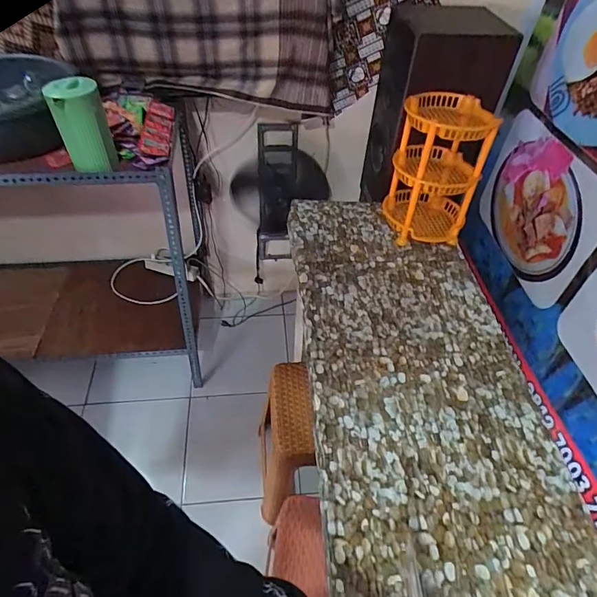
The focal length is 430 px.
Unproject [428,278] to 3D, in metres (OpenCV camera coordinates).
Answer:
(0.336, -0.051, 1.110)

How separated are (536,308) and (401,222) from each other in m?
0.554

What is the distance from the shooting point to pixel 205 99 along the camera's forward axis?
1.349 meters

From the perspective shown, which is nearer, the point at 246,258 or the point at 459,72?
the point at 459,72

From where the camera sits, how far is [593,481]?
47.87 inches

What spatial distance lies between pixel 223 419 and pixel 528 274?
1218mm

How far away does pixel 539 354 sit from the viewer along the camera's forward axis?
4.517 feet

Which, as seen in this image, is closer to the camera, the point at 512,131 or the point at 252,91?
the point at 252,91

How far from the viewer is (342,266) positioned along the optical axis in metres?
1.119

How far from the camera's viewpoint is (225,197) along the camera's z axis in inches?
65.97

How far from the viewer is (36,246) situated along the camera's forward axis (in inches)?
70.02

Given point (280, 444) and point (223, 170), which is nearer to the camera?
point (280, 444)

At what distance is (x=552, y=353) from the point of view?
4.343ft

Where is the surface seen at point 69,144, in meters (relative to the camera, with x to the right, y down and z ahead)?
(-0.529, -0.354, 0.988)

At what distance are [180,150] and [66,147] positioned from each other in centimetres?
55.7

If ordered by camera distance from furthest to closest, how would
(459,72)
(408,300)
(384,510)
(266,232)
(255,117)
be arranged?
(266,232), (255,117), (459,72), (408,300), (384,510)

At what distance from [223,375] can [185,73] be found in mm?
1119

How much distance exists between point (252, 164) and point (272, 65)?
389 millimetres

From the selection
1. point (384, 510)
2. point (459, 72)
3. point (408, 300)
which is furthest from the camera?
point (459, 72)

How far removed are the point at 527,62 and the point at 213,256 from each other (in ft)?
4.502

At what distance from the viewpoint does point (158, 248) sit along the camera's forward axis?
1.749 meters

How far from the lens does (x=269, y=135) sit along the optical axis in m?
1.574

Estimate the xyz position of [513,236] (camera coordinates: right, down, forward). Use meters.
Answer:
(0.759, -0.220, 1.513)
